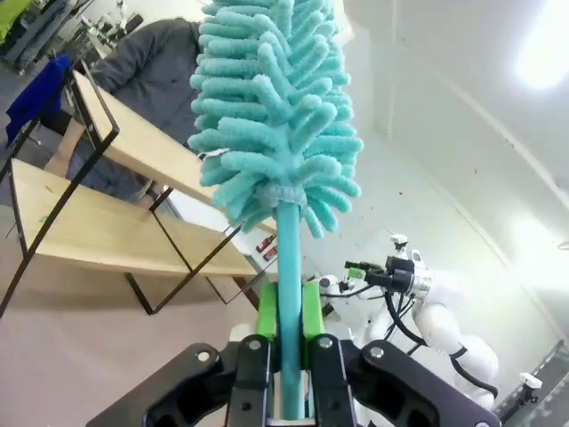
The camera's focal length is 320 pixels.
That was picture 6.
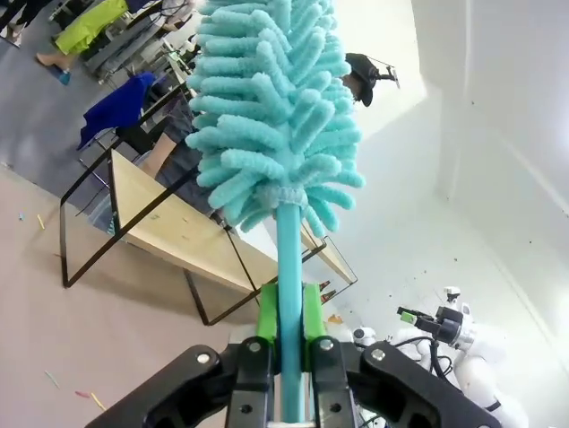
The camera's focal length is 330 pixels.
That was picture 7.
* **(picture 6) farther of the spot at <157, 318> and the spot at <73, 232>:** the spot at <157, 318>
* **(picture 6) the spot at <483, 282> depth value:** 302 centimeters
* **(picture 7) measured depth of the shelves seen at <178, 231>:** 59 centimeters
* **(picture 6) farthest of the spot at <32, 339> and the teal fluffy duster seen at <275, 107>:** the spot at <32, 339>
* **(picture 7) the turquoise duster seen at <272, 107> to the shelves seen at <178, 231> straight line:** 51 centimeters
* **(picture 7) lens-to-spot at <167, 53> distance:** 439 centimeters
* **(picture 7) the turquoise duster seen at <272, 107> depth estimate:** 13 centimeters
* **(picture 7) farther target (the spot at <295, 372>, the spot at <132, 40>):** the spot at <132, 40>
